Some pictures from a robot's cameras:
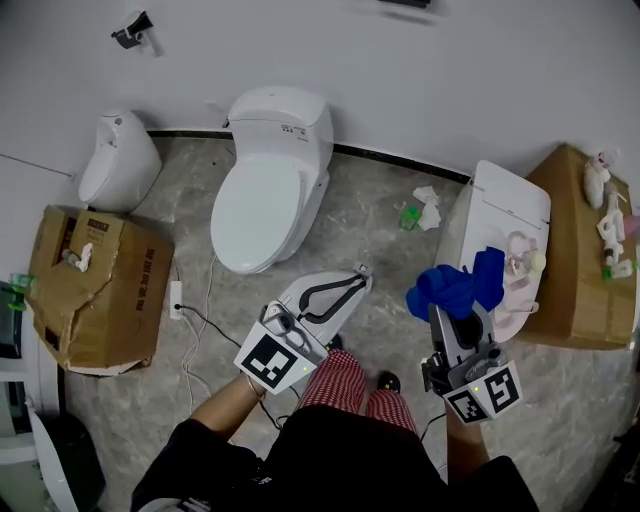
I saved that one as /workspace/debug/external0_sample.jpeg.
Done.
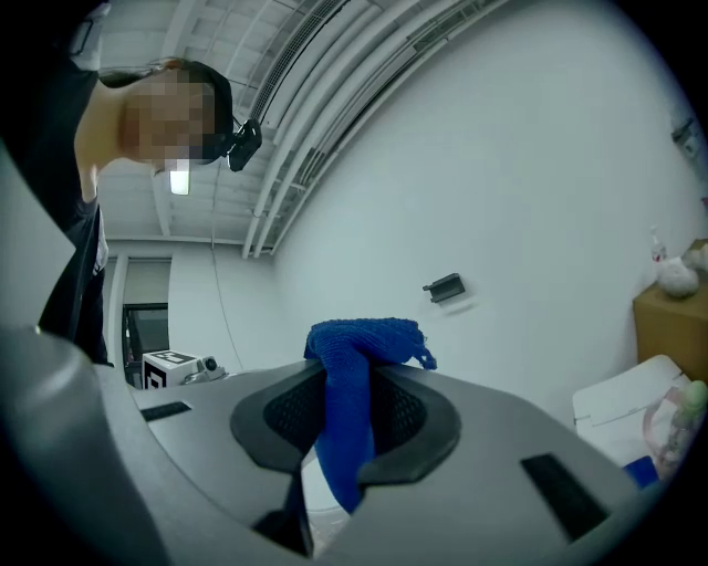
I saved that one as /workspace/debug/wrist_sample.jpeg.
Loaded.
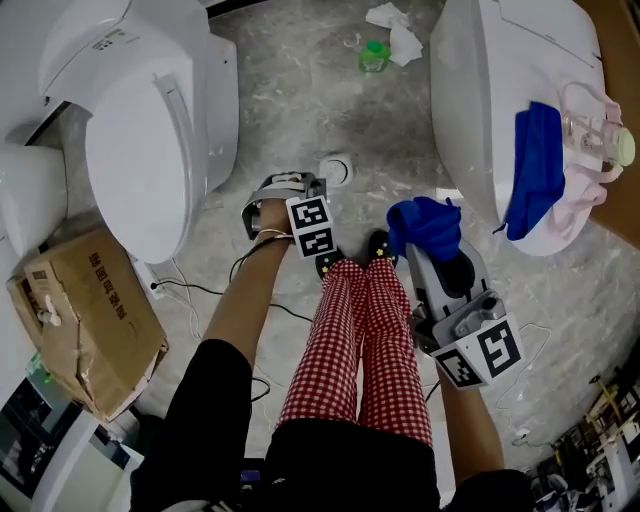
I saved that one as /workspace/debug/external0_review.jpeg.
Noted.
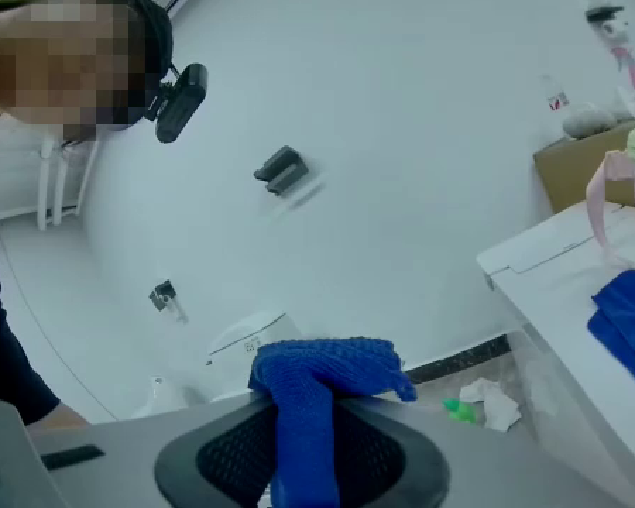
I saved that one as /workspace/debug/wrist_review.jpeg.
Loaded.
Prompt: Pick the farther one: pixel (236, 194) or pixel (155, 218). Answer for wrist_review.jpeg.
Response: Pixel (155, 218)

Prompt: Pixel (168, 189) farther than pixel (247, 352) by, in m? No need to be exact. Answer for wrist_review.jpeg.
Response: 0.4 m

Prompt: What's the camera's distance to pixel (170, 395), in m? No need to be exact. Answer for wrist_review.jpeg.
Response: 1.1 m

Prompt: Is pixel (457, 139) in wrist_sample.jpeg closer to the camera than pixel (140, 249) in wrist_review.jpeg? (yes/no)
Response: Yes

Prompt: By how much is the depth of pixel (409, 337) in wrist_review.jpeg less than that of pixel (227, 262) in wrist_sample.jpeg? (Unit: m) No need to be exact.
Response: 1.4 m

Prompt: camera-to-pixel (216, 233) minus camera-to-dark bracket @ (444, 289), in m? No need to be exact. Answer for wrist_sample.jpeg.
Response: 1.3 m

